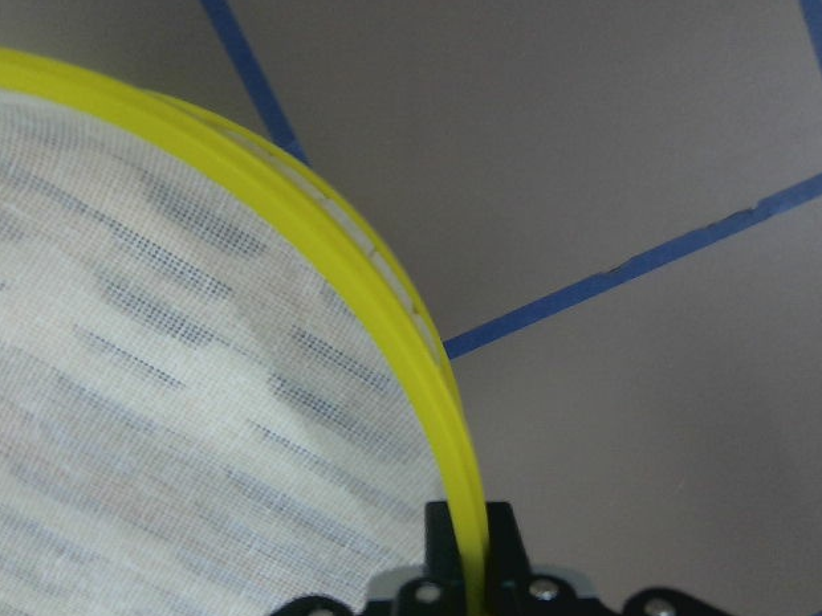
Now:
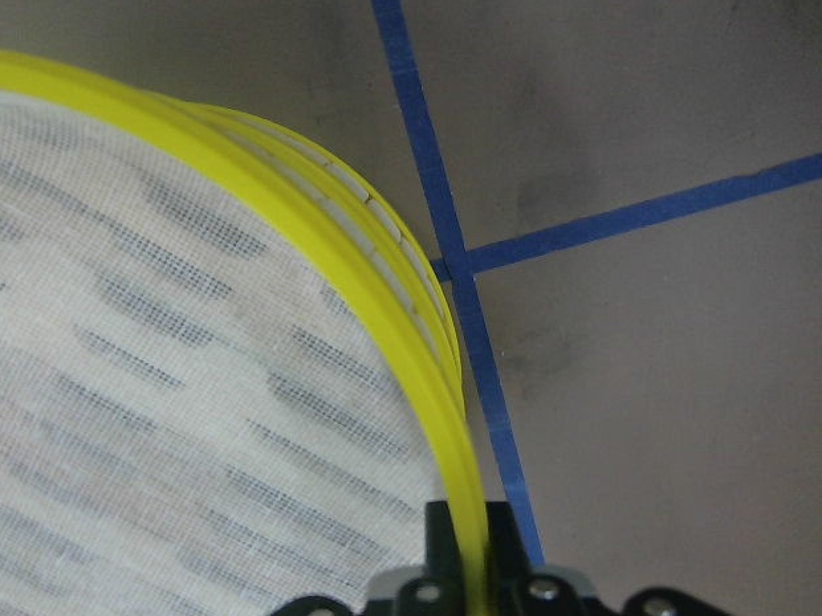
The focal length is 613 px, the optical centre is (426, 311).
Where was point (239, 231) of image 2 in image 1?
moved
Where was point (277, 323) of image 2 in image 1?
moved
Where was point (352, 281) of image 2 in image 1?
moved
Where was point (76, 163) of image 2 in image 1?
moved
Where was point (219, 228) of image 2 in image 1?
moved
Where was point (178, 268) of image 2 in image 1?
moved
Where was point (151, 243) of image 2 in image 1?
moved
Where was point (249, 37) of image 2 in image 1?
out of view
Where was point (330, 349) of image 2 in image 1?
moved
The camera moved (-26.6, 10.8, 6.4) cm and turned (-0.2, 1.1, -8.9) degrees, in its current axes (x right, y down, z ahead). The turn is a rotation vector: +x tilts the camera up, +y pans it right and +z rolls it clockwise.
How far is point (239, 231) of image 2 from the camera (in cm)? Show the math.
Match in image 1: it moved, so can't triangulate
Depth by eye: about 14.6 cm
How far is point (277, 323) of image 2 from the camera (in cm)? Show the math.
Match in image 1: it moved, so can't triangulate
Depth by eye: about 15.5 cm
